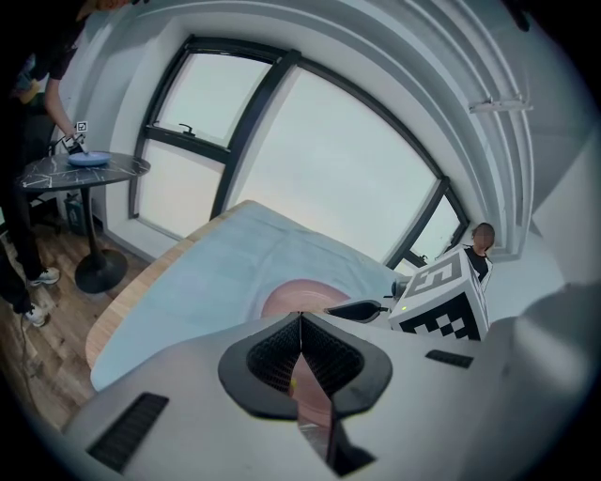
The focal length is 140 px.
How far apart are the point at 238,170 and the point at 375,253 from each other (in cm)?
136.3

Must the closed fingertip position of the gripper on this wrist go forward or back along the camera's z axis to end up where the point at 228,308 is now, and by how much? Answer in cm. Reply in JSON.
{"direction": "forward", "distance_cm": 7.0}

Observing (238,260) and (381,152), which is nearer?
(238,260)

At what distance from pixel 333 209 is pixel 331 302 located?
0.89 metres

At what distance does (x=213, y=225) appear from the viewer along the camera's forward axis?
33.8 cm

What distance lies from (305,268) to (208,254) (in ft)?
0.81

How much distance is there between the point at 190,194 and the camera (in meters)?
0.88

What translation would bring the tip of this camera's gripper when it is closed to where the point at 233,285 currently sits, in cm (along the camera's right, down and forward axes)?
(-12.3, 2.1, 11.0)

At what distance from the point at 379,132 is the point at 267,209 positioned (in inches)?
40.27

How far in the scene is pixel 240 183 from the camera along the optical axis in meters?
0.93

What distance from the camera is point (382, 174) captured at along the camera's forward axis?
975 mm

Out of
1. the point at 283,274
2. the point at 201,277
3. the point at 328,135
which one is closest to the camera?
the point at 201,277

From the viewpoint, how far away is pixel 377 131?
0.83 m

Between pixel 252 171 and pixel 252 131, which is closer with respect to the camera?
pixel 252 131

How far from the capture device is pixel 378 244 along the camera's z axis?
1.25 meters

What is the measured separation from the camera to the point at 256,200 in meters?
0.99

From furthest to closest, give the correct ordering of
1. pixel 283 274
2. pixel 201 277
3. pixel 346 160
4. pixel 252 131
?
pixel 346 160 → pixel 252 131 → pixel 283 274 → pixel 201 277

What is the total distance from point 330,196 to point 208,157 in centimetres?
90.7

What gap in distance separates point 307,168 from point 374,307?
0.97 m

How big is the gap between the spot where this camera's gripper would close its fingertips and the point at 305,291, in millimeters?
172

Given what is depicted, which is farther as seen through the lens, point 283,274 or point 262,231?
point 262,231

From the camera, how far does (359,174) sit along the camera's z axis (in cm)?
96.6

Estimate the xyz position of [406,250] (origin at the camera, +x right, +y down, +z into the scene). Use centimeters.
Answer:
(104.3, 9.5, 122.4)

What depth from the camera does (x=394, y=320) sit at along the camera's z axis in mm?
90

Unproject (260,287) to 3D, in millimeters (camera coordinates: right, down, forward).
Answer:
(-75, 85, 248)

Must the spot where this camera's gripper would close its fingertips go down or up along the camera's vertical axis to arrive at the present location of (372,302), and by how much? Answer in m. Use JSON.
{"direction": "down", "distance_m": 0.032}

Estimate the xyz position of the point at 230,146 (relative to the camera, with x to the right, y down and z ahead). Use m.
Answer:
(-0.452, -0.607, 0.751)
